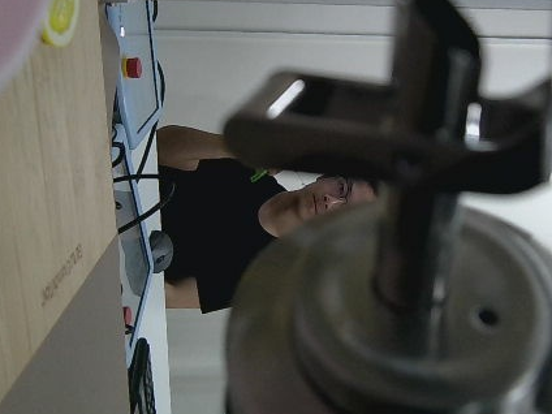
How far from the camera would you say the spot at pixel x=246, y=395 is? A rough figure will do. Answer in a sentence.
The spot at pixel x=246, y=395 lies at roughly 14cm from the camera.
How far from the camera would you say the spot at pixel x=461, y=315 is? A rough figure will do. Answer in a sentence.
The spot at pixel x=461, y=315 lies at roughly 14cm from the camera.
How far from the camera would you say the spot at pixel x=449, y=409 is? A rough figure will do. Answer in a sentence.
The spot at pixel x=449, y=409 lies at roughly 13cm from the camera.
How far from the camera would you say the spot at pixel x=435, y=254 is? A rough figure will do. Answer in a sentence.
The spot at pixel x=435, y=254 lies at roughly 13cm from the camera.
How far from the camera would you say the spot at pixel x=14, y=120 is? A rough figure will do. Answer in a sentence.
The spot at pixel x=14, y=120 lies at roughly 31cm from the camera.
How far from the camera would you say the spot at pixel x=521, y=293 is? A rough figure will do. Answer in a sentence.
The spot at pixel x=521, y=293 lies at roughly 15cm from the camera.
